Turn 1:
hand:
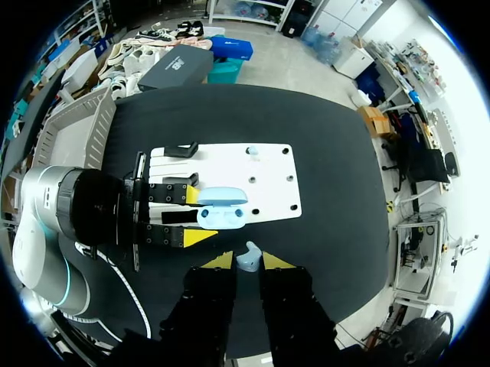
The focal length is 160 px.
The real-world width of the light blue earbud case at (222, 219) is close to 40 millimetres.
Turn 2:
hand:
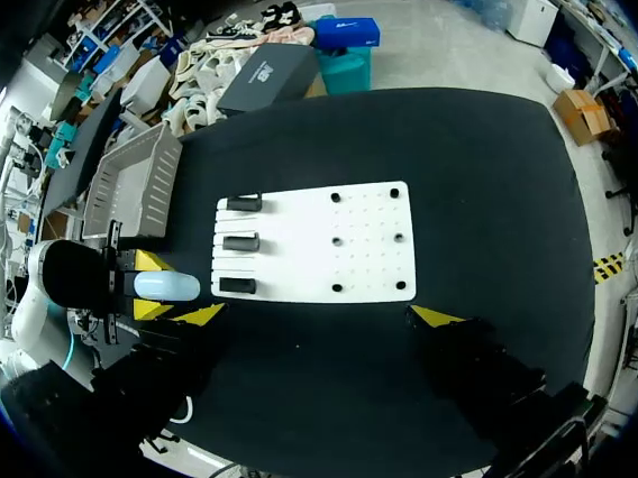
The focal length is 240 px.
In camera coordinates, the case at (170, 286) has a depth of 143 millimetres.
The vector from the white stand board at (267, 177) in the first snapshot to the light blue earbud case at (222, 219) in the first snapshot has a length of 184 millimetres.
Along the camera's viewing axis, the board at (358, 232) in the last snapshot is 307 millimetres out.
